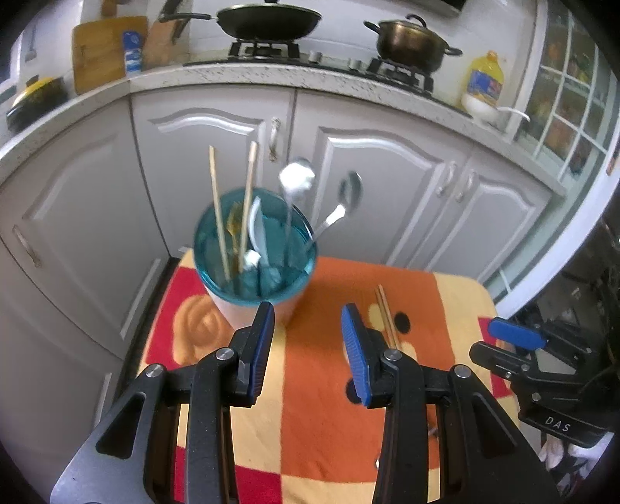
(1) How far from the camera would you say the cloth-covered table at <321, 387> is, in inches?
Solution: About 10.0in
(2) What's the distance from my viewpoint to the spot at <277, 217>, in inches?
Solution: About 10.4in
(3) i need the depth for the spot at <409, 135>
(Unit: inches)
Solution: About 18.2in
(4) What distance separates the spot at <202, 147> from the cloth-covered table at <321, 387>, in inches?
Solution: About 23.0in
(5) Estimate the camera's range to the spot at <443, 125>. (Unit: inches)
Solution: About 16.7in
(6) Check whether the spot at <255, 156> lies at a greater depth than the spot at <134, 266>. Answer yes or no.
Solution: No
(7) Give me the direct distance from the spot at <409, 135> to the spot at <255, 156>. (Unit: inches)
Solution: About 16.2in
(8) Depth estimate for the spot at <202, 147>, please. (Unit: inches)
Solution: About 20.7in
